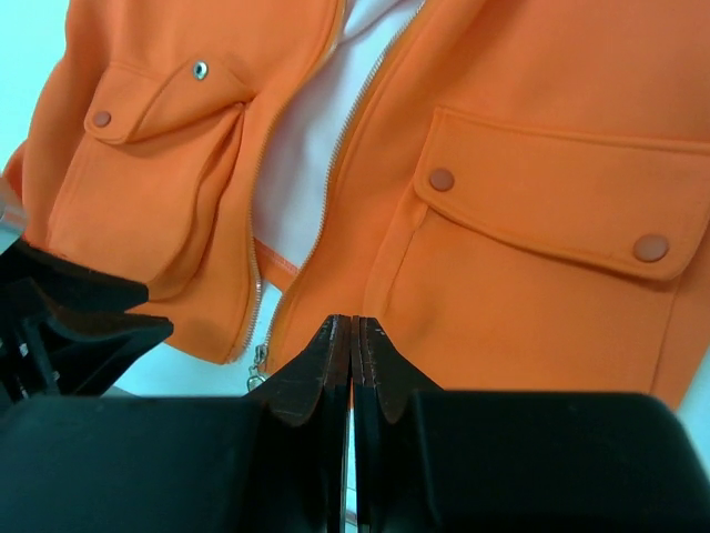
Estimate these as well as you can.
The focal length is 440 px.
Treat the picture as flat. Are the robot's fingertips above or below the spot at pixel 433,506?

above

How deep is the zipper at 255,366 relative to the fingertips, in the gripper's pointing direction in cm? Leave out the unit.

7.1

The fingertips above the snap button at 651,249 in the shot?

no

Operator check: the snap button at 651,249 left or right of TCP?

right

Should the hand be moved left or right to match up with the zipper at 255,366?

left

